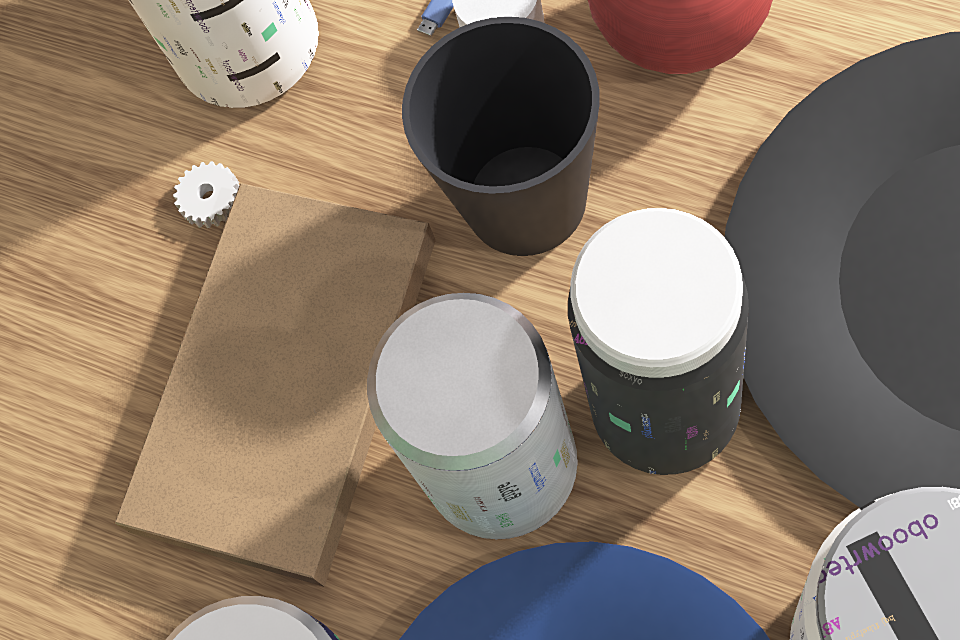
Of the jar at (660, 338) and the spot at (384, 277), the one with the larger depth is the spot at (384, 277).
The camera depth at the box at (276, 384) is 63.1 centimeters.
Going straight from the gear at (201, 185) to the jar at (660, 338) covers 28.5 centimeters.
From the lens, the plug at (435, 16) is about 70.2 centimeters away.
In the real scene, the box at (276, 384) and the plug at (435, 16) are separated by 19.9 centimeters, point to point.
The spot at (234, 636) and the gear at (201, 185) differ in depth, and the closer of them is the spot at (234, 636).
